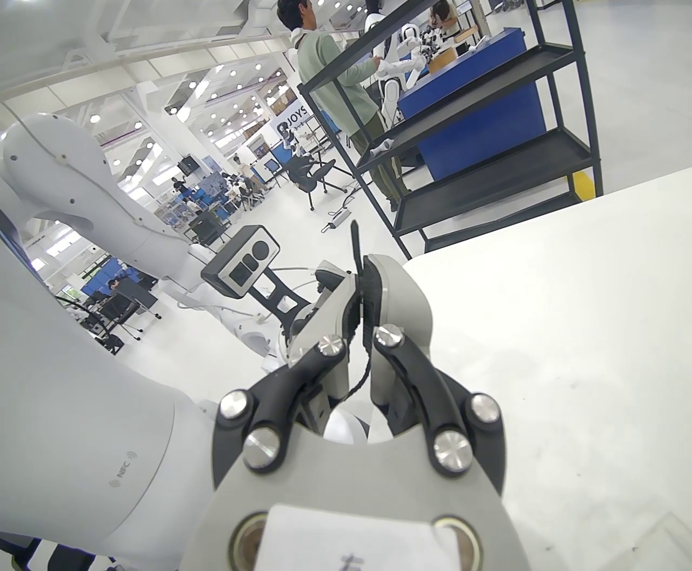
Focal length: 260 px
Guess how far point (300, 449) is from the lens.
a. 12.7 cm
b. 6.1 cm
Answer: b
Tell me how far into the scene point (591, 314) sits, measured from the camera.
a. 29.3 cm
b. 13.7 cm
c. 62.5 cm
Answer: a
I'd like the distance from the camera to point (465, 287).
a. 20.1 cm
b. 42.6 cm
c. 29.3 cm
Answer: b
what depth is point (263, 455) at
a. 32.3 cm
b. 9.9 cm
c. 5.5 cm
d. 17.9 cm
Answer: c
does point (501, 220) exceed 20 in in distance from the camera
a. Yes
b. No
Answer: a
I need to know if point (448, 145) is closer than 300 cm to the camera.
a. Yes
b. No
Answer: a
